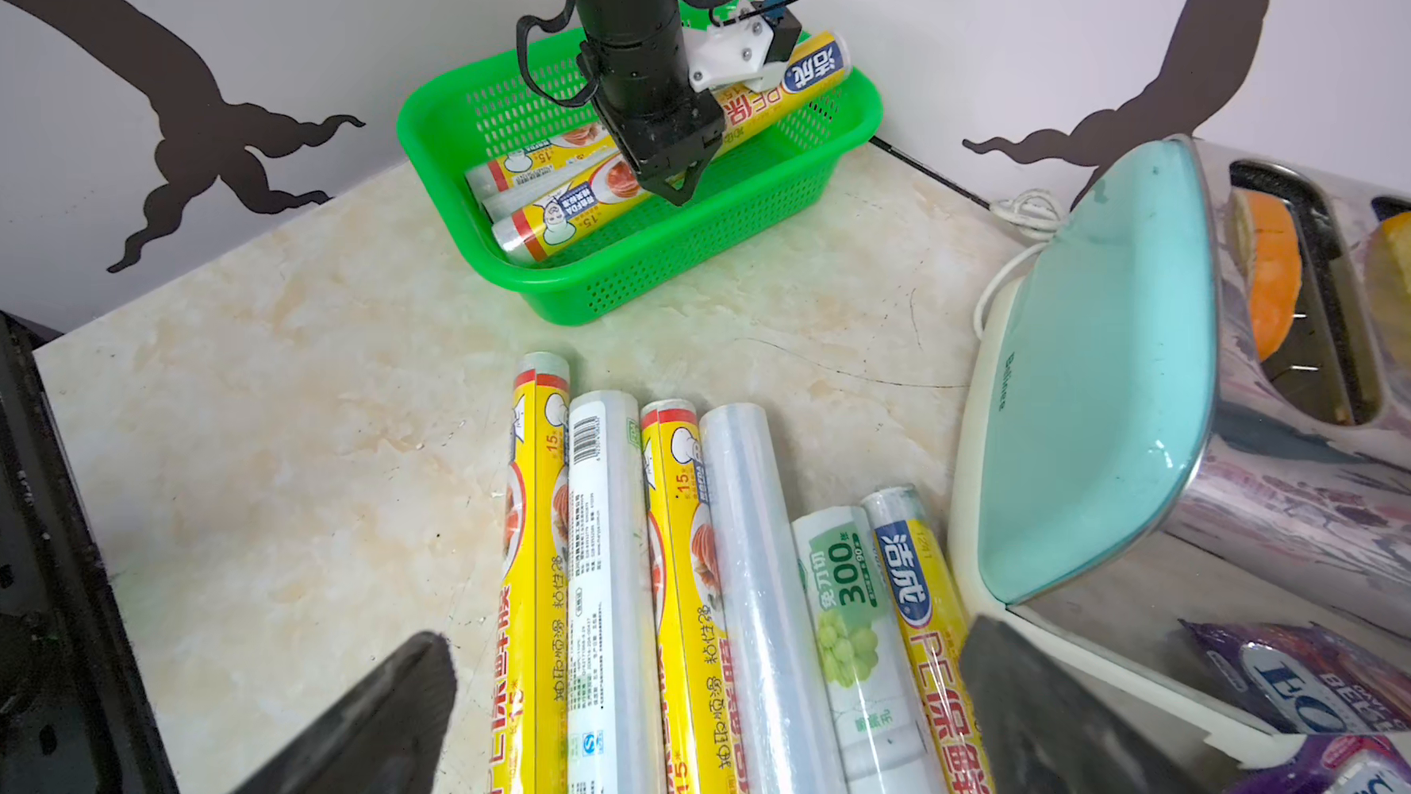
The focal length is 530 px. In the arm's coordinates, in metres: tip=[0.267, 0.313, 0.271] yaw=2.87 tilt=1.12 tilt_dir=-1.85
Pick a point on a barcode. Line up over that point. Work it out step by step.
Barcode: pixel (586, 441)
Spot straight below the gripper: (700, 742)
Error right in the picture ≈ -0.076 m
Error up in the picture ≈ 0.149 m
Picture right, in the arm's axes = (cos(yaw), sin(yaw)) = (cos(2.87), sin(2.87)) = (-0.963, 0.268)
Picture up, in the arm's axes = (-sin(yaw), cos(yaw)) = (-0.268, -0.963)
Move = error right × picture right + error up × picture up = -0.076 × (-0.963, 0.268) + 0.149 × (-0.268, -0.963) = (0.033, -0.164) m
Goal = tip + move = (0.267, 0.313) + (0.033, -0.164) = (0.300, 0.149) m
Length of the move = √(0.033² + (-0.164)²) = 0.167 m
Lined up already (within 0.02 m)? 0.167 ≥ 0.02, so no
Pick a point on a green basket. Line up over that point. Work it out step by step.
Green basket: pixel (663, 247)
Spot straight below the gripper: (700, 742)
Error right in the picture ≈ -0.033 m
Error up in the picture ≈ 0.294 m
Picture right, in the arm's axes = (cos(yaw), sin(yaw)) = (cos(2.87), sin(2.87)) = (-0.963, 0.268)
Picture up, in the arm's axes = (-sin(yaw), cos(yaw)) = (-0.268, -0.963)
Move = error right × picture right + error up × picture up = -0.033 × (-0.963, 0.268) + 0.294 × (-0.268, -0.963) = (-0.047, -0.292) m
Goal = tip + move = (0.267, 0.313) + (-0.047, -0.292) = (0.220, 0.021) m
Length of the move = √((-0.047)² + (-0.292)²) = 0.296 m
Lined up already (within 0.02 m)? 0.296 ≥ 0.02, so no
